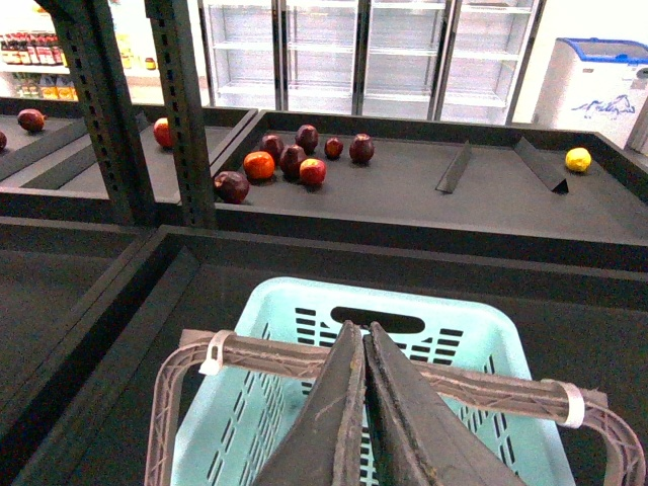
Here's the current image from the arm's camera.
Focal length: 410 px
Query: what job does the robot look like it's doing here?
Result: probably putting fruit in a basket
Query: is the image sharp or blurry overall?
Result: mostly sharp
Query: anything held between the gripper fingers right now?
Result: no, nothing visible
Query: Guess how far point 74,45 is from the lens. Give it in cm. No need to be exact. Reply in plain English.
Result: Somewhere near 62 cm.
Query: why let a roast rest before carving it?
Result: Resting helps the meat hold on to its juices when it's cut.
